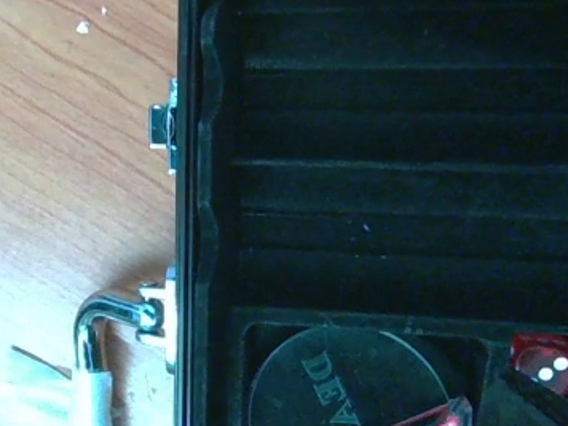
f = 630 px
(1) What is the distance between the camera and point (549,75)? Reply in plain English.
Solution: Around 0.190 m.
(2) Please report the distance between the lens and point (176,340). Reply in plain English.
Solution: That's 0.177 m.
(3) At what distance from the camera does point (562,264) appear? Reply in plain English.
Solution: Roughly 0.195 m.
